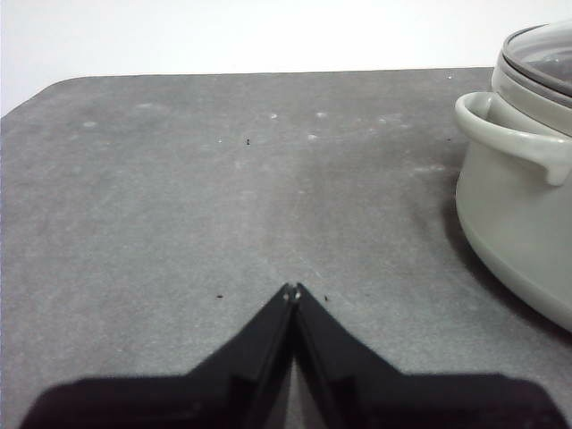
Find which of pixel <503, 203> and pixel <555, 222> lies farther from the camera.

pixel <503, 203>

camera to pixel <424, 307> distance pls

26.7 centimetres

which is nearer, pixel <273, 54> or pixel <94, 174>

pixel <94, 174>

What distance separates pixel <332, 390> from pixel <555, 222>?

19.3 centimetres

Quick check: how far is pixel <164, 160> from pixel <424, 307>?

31.2 centimetres

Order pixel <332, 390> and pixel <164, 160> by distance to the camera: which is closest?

pixel <332, 390>

